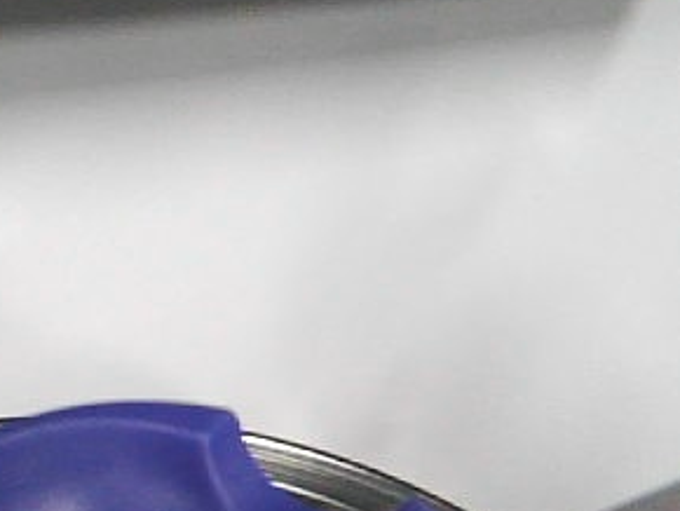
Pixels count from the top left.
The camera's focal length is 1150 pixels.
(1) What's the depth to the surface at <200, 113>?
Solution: Roughly 37.5cm.
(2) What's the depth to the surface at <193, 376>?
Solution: Roughly 41.1cm.
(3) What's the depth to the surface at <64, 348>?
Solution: Roughly 37.1cm.
